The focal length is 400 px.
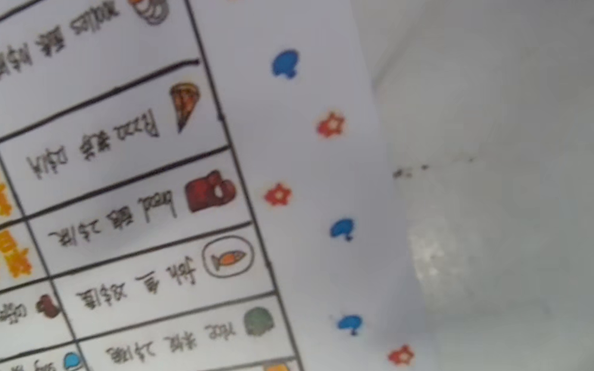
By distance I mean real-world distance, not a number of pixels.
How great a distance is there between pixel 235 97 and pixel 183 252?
0.045 m

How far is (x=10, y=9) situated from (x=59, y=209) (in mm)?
56

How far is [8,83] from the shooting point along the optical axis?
0.104 meters

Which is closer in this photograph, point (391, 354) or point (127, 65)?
point (127, 65)

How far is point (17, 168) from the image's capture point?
0.108 metres

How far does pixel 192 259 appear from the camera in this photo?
0.385 ft

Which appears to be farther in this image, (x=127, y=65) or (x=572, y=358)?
(x=572, y=358)

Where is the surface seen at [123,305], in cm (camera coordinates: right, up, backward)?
(-5.6, -3.6, -11.9)

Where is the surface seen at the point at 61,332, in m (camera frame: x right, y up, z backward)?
(-0.079, -0.047, -0.120)

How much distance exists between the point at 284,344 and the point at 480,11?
0.095 m

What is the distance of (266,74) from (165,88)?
27 mm

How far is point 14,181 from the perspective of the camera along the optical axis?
10.9 cm

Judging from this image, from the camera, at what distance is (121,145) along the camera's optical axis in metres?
0.109

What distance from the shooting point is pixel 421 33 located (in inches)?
4.31

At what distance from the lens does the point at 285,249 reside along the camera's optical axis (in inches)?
4.64

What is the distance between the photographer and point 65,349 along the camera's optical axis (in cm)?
12.1

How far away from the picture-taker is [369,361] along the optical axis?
126 millimetres

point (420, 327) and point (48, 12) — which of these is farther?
point (420, 327)

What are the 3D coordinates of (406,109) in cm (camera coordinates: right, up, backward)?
(2.5, 1.7, -11.3)

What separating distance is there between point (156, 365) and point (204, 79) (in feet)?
0.285

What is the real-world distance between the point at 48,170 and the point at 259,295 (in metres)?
0.074
